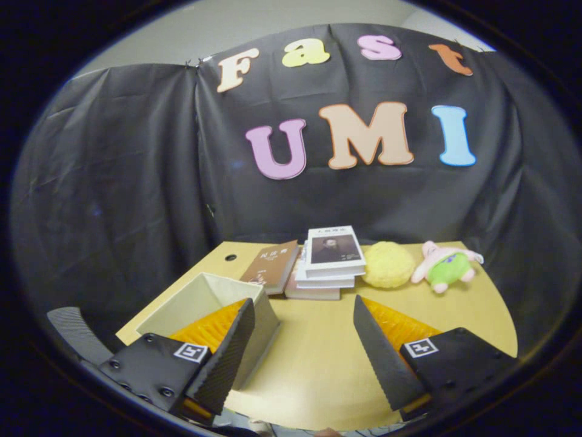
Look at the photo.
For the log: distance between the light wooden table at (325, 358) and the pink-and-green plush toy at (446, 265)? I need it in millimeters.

423 millimeters

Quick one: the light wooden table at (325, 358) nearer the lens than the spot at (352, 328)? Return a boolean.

true

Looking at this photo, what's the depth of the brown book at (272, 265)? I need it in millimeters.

631 millimeters

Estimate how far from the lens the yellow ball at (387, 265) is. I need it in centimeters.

49.2 centimeters

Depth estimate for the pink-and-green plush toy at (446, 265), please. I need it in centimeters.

41.2 centimeters

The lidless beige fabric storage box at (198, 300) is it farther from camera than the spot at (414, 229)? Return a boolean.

false

